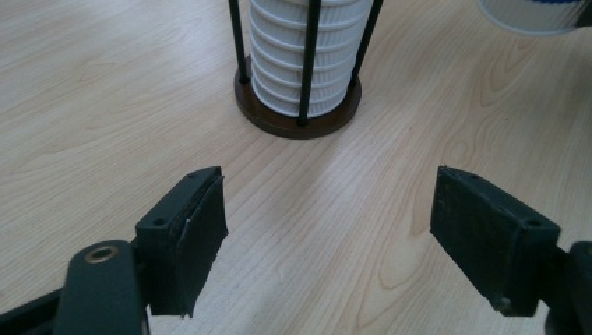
From the camera's point of view, which is nearer: point (507, 296) or point (20, 191)? -> point (507, 296)
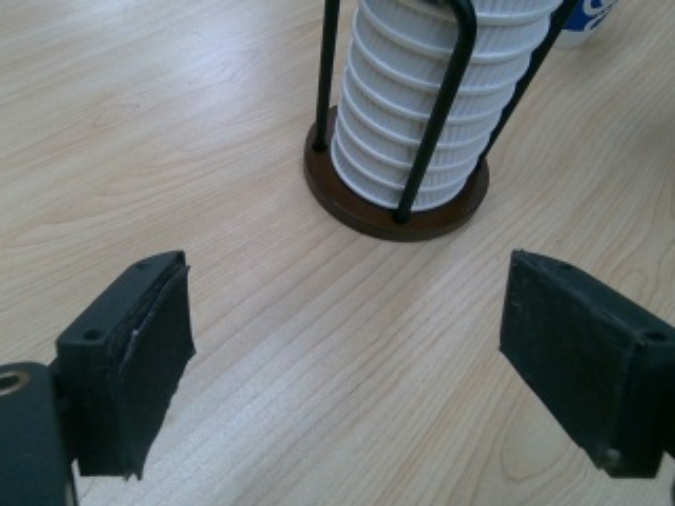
From the camera's point of view, which is nearer: point (600, 224) or point (85, 285)? -> point (85, 285)
